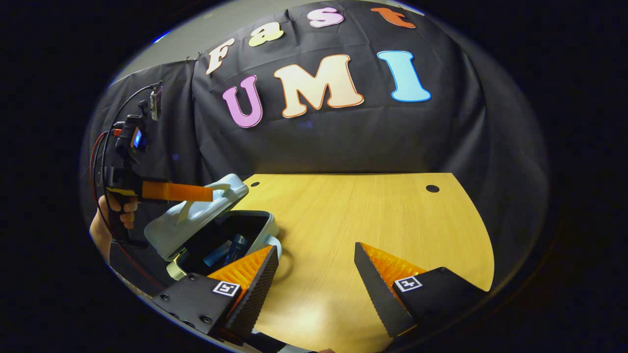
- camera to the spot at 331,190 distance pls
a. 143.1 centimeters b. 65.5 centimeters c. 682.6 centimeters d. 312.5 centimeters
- b. 65.5 centimeters
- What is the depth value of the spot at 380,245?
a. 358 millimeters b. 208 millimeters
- a. 358 millimeters
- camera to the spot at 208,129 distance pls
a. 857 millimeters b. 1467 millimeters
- a. 857 millimeters
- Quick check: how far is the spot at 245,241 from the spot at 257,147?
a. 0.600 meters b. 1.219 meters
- a. 0.600 meters
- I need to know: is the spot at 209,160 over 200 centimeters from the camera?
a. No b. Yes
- a. No
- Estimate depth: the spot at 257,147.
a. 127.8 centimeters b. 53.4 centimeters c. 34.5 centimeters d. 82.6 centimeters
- d. 82.6 centimeters
